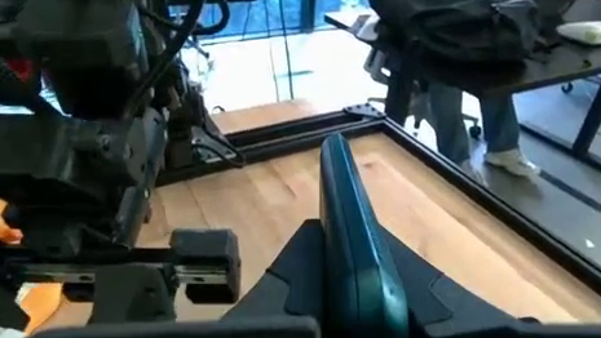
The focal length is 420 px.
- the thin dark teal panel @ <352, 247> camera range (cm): 8
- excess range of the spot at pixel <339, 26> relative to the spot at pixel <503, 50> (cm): 41
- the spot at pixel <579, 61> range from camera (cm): 123
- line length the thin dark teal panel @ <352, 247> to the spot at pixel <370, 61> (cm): 228
